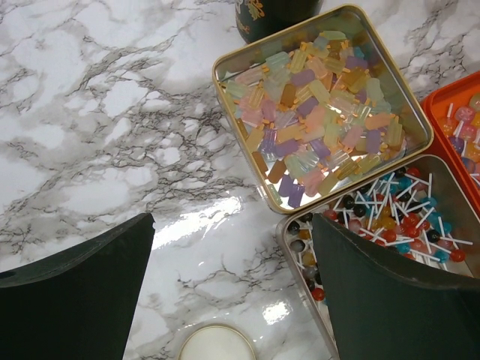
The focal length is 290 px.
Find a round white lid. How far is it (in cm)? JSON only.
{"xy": [217, 346], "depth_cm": 32.0}
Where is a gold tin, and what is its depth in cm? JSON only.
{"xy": [322, 106], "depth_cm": 34.5}
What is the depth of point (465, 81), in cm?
31.7
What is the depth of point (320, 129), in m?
0.343
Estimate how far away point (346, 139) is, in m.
0.339
